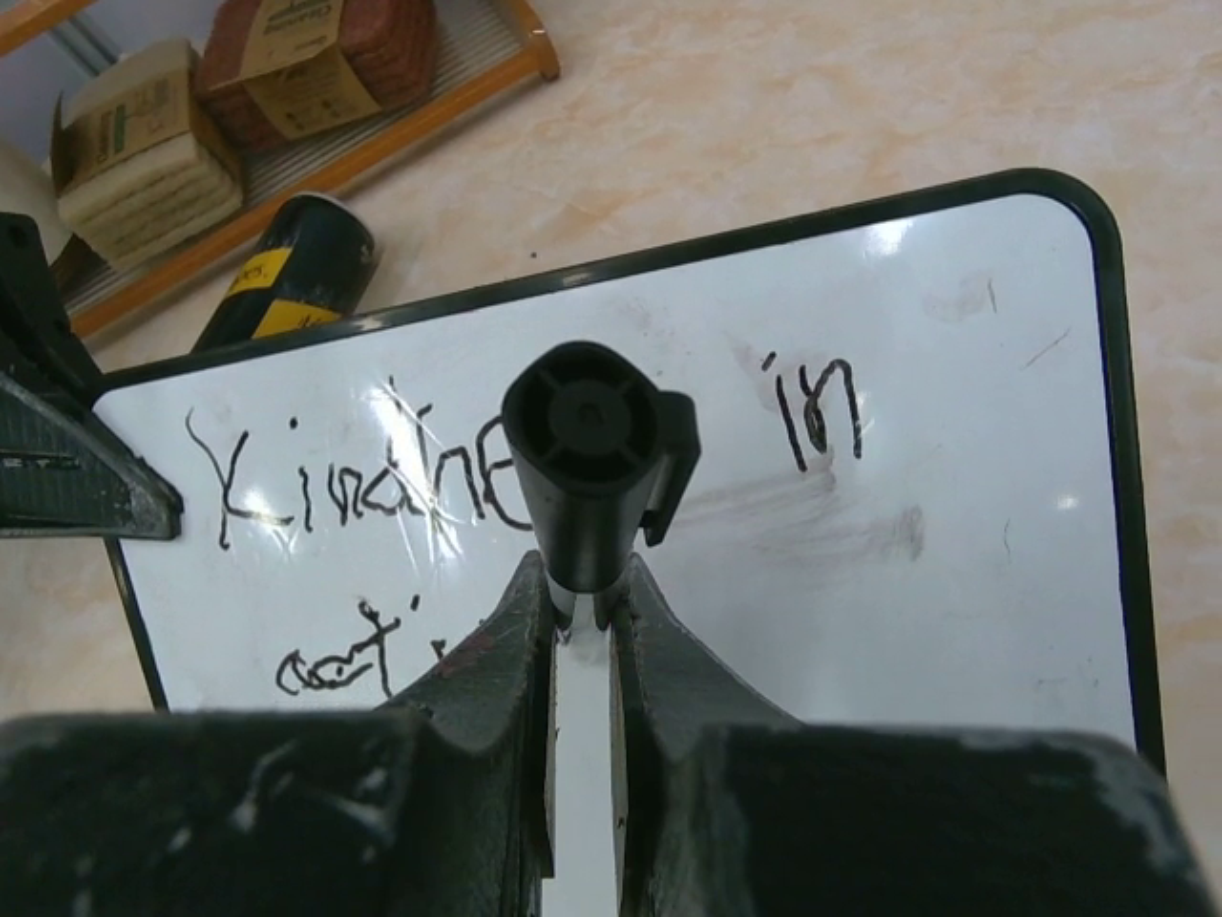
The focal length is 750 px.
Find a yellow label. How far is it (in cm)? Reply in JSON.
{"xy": [277, 314], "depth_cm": 39.0}
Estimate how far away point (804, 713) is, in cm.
19.7
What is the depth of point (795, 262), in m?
0.18
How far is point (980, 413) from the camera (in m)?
0.17
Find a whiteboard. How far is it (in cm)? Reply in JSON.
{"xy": [905, 564], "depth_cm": 18.4}
